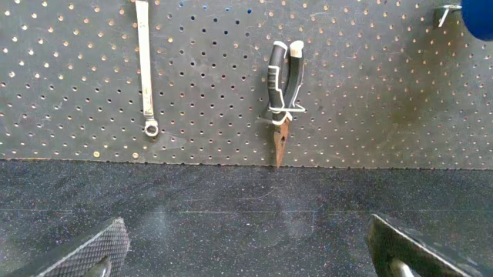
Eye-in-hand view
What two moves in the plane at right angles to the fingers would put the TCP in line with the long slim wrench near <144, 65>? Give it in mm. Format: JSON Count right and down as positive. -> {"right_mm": -131, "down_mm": -21}
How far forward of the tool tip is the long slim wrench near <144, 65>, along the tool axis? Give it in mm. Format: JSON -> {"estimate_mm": 226}
